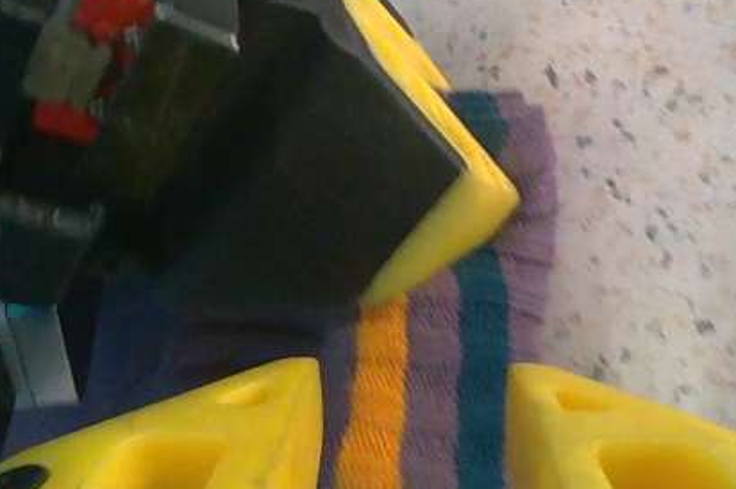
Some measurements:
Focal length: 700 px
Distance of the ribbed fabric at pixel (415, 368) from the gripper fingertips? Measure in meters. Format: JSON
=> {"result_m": 0.043}
